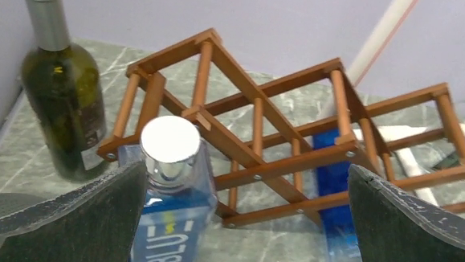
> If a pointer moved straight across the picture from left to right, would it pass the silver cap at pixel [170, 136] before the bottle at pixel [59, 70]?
No
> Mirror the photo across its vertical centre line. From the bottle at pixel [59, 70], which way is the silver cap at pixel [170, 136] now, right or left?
Left
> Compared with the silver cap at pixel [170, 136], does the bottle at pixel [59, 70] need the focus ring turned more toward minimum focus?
No
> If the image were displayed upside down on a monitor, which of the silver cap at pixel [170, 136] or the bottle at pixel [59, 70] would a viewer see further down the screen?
The bottle
